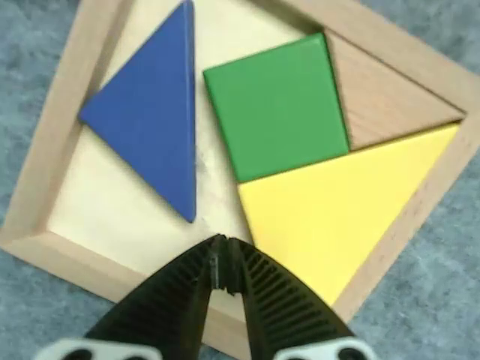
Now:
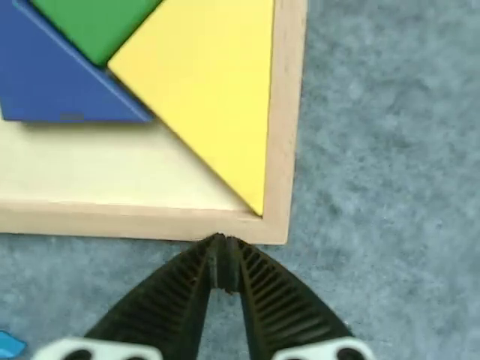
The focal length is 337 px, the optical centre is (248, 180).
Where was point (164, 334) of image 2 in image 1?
on the gripper
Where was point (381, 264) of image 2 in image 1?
out of view
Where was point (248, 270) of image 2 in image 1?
on the gripper
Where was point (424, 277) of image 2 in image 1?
out of view
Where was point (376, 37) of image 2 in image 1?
out of view
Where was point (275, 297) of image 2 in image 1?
on the gripper
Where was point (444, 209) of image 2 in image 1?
out of view
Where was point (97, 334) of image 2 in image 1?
on the gripper
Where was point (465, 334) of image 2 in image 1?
out of view
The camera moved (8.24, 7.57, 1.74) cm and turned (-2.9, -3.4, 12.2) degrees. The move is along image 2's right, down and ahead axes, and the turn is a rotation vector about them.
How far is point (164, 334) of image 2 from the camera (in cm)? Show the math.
Match in image 1: it moves with the camera, so can't triangulate
Estimated depth: about 7.9 cm
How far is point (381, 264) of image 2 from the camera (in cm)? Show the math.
Match in image 1: out of view, so can't triangulate
Estimated depth: about 13.2 cm
